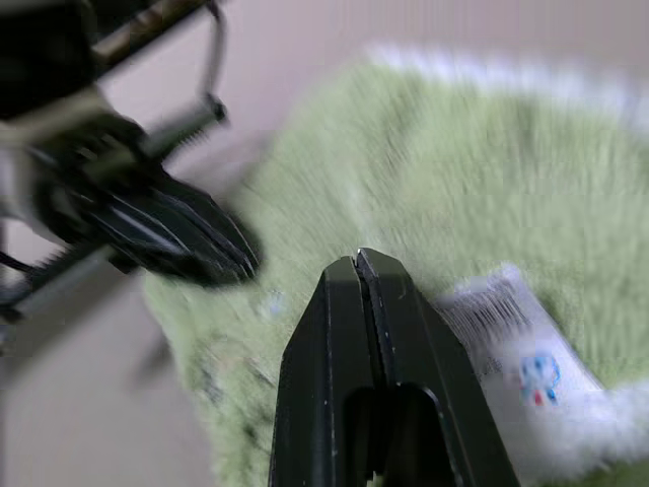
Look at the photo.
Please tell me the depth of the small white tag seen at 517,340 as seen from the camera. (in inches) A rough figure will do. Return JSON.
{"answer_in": 3}
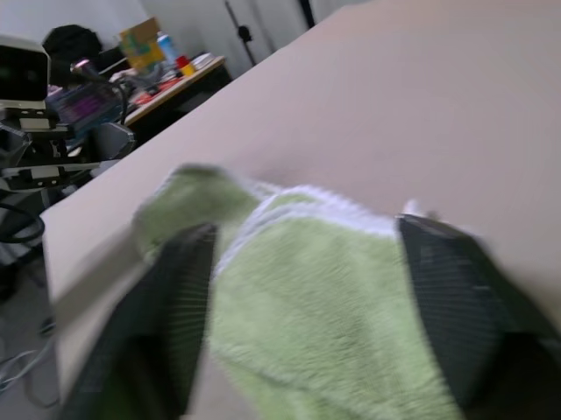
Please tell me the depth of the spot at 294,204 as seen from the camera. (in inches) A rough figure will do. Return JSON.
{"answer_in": 9}
